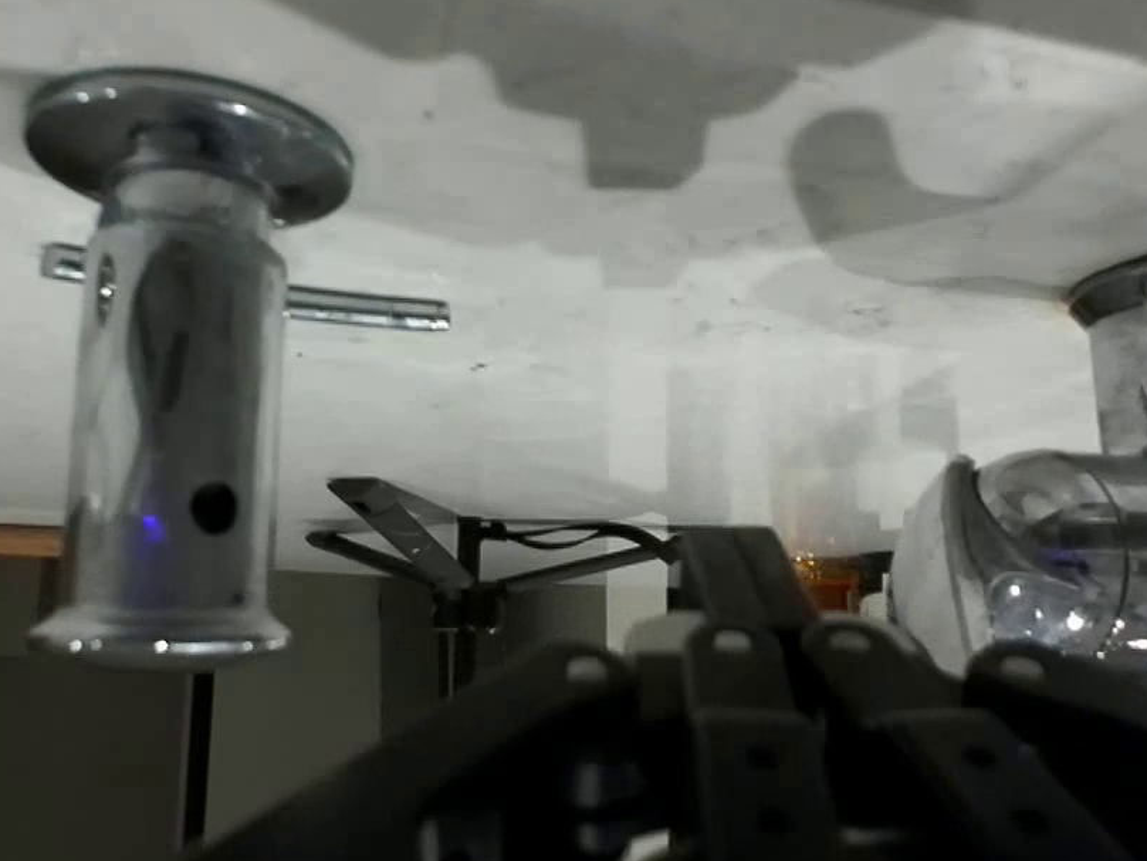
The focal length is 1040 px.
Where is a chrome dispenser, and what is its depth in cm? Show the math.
Location: (183, 409)
Edges: (189, 71), (189, 665)
Size in the image = 665 − 71 = 594 px
Real size ≈ 8.3 cm
Distance = focal length × real size ÷ size in the image = 1040 × 8.3 ÷ 594 = 14.5 cm
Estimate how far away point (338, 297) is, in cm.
23.7
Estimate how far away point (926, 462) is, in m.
0.457
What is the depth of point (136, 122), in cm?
15.3
